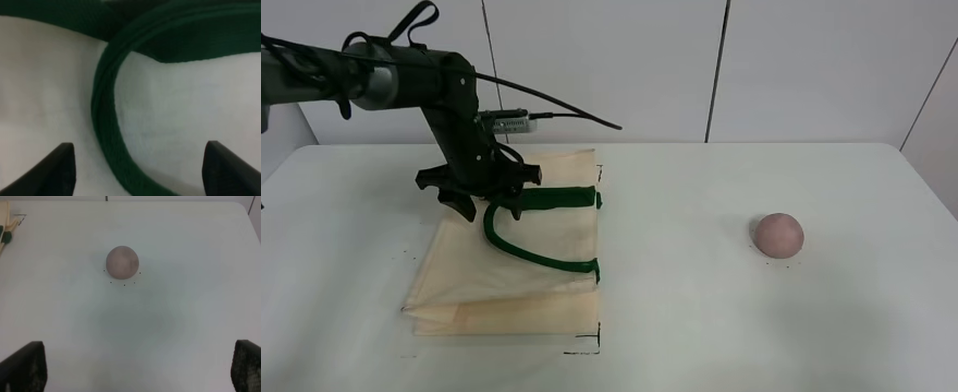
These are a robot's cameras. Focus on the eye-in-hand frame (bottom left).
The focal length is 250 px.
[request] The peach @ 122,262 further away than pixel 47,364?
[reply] yes
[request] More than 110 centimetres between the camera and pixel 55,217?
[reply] no
